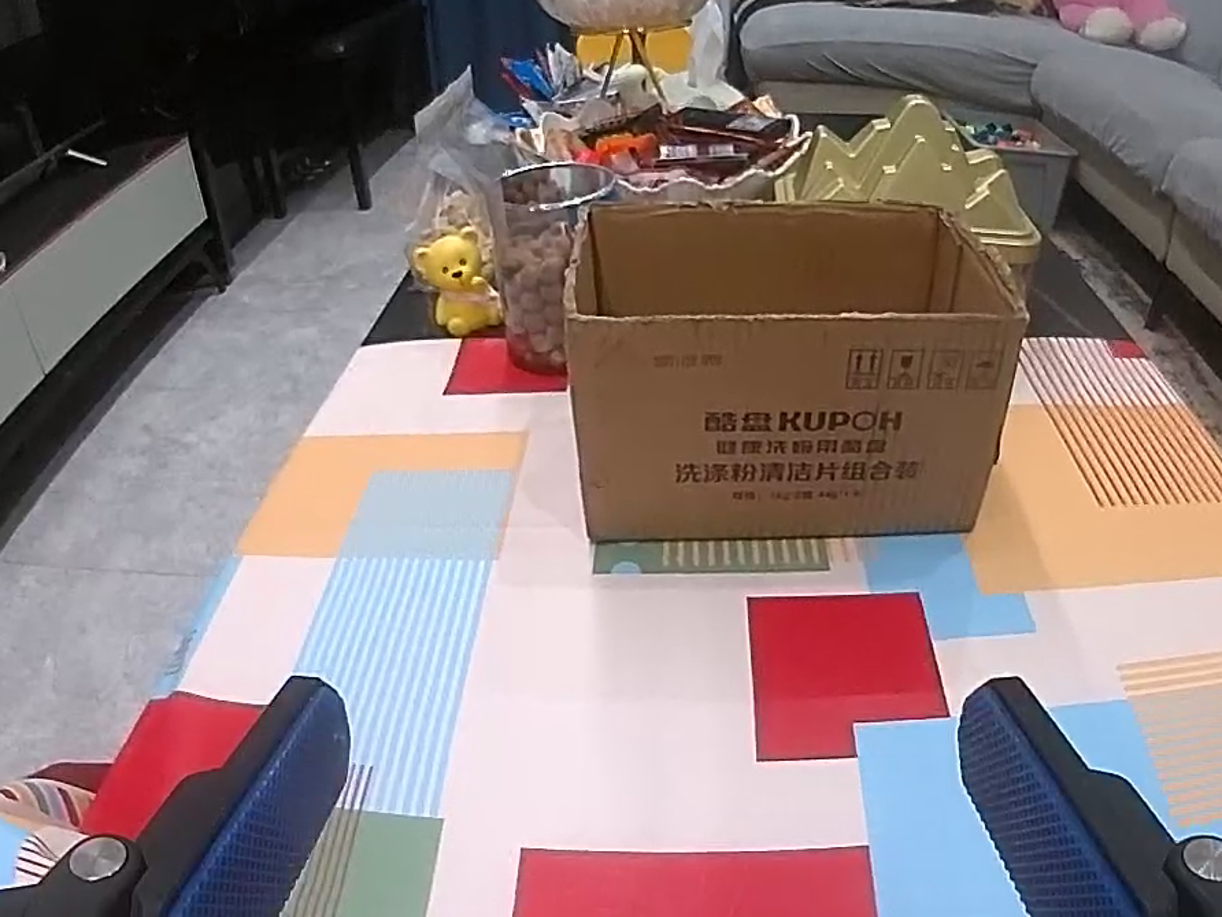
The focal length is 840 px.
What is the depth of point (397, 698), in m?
0.407
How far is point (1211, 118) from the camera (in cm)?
132.2
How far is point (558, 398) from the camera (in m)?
0.619
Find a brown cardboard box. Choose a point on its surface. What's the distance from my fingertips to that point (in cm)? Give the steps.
Where the fingertips would meet: at (652, 676), depth ≈ 13.1 cm
Brown cardboard box: at (773, 369), depth ≈ 41.0 cm
Forward = object depth - fingertip depth = 41.0 - 13.1 = 27.9 cm
Right of the fingertips ≈ 5.9 cm
Down from the fingertips ≈ -7.8 cm
Straight-line distance = √(forward² + right² + down²) = √(27.9² + 5.9² + (-7.8)²) = 29.6 cm
